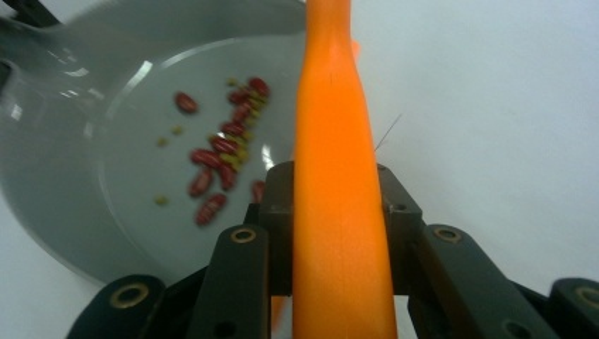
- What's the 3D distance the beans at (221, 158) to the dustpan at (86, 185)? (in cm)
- roughly 7.0 cm
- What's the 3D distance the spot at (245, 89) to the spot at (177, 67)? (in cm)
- roughly 5.3 cm
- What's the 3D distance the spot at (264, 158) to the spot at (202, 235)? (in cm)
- roughly 5.0 cm
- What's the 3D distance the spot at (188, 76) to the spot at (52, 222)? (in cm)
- roughly 11.1 cm
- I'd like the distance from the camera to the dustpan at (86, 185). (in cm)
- 15.8 cm from the camera.
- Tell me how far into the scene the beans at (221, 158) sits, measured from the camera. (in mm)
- Close to 165 mm.
